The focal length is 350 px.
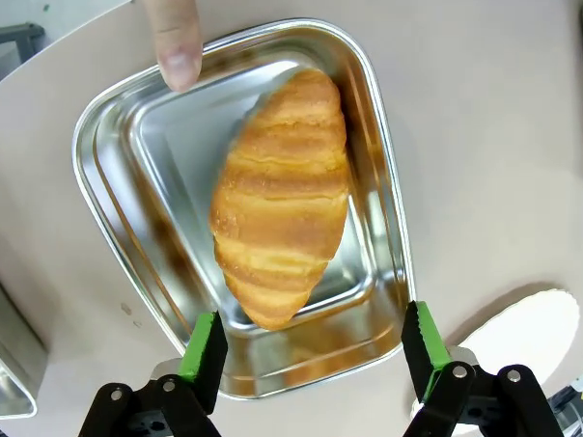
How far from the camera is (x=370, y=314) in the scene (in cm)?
21.9

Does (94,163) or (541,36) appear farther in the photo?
(541,36)

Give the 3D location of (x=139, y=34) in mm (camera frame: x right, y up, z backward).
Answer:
(-77, 95, -150)

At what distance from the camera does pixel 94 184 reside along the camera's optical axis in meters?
0.133

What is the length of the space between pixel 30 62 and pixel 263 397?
242mm

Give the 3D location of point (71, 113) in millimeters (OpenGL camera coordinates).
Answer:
(-121, 59, -161)

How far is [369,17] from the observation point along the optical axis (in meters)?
0.164

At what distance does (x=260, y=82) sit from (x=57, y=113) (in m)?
0.115

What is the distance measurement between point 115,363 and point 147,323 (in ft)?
0.189

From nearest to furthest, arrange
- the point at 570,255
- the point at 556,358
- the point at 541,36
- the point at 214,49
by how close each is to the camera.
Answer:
1. the point at 214,49
2. the point at 541,36
3. the point at 570,255
4. the point at 556,358

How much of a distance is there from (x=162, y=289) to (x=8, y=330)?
14.6cm

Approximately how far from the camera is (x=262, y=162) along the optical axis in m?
0.159

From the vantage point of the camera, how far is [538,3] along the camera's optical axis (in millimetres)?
164

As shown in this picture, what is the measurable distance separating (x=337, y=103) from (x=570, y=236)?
0.267 m

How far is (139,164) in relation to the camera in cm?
17.6

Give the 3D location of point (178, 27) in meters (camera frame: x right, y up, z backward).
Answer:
(-0.037, 0.064, -0.100)

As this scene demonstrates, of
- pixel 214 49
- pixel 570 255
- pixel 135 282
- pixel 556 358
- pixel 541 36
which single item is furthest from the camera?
pixel 556 358

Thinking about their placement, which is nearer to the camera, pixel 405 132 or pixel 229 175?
pixel 229 175

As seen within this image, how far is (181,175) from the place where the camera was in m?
0.185

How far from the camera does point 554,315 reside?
0.281 metres

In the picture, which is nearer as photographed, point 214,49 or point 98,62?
point 214,49

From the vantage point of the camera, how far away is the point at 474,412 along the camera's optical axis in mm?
87

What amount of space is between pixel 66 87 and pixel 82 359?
0.207 metres
